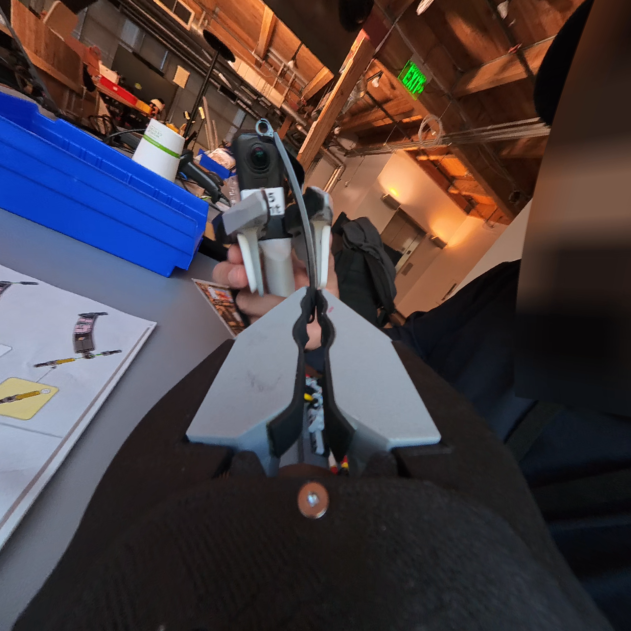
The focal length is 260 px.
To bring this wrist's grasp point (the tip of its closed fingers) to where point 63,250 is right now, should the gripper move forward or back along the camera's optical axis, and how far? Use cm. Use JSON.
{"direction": "forward", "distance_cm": 16.5}

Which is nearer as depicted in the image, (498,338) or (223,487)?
(223,487)

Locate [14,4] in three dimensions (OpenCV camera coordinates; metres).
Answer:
(-2.009, -2.077, 1.770)

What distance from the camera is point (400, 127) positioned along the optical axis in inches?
190.35

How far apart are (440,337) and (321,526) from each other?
15.11 inches

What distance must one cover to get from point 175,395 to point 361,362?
2.20 inches

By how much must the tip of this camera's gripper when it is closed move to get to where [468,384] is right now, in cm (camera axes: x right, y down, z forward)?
(17.2, 9.2, 14.4)

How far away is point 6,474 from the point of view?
13.3 cm

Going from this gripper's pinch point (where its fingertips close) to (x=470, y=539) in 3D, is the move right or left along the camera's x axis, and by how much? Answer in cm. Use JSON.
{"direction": "right", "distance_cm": 2.7}

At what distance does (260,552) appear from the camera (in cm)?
4.3

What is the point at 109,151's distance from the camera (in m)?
0.461

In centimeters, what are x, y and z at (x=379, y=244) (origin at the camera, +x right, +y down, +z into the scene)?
(34.5, -38.4, 142.3)

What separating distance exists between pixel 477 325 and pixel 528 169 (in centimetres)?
563.3

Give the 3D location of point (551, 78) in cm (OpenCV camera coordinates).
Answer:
(19.5, -19.6, 21.9)

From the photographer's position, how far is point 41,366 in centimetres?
18.8

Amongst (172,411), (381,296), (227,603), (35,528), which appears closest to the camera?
(227,603)

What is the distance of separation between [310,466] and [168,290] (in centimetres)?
30.0

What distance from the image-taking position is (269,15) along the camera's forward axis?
426.6 cm

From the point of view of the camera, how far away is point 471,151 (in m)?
4.111

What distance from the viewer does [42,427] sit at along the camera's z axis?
0.157 m

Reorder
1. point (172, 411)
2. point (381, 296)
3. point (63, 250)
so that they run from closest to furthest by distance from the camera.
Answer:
point (172, 411), point (63, 250), point (381, 296)

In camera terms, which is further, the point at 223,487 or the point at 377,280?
the point at 377,280

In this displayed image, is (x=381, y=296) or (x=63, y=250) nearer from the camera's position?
(x=63, y=250)

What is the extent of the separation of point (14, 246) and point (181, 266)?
0.543 ft

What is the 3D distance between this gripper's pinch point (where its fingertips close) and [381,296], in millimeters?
1167

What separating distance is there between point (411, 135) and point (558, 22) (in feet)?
8.130

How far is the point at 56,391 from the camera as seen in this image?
0.179 metres
